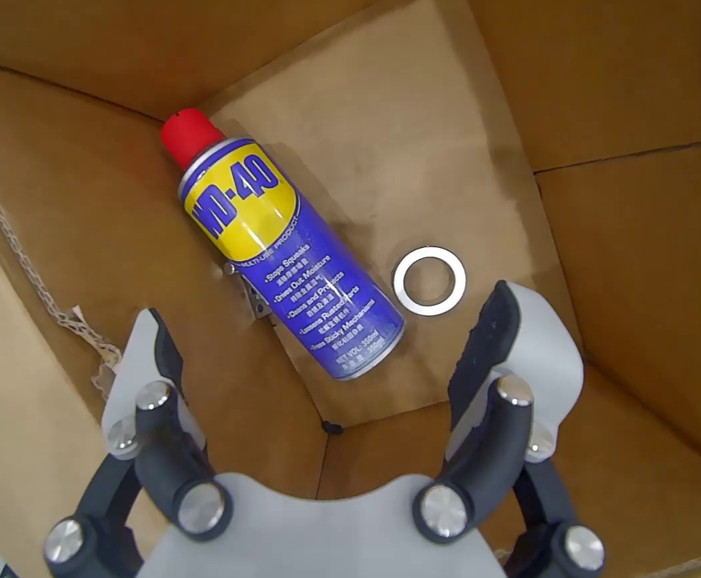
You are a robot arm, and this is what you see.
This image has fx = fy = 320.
Give me the depth of the point at (558, 134). Give it in mm.
Answer:
169 millimetres
Camera distance of the point at (534, 192) (mm)?
Answer:
218 millimetres
Which one is more in the foreground, the point at (57, 94) or the point at (435, 411)?
Answer:
the point at (57, 94)
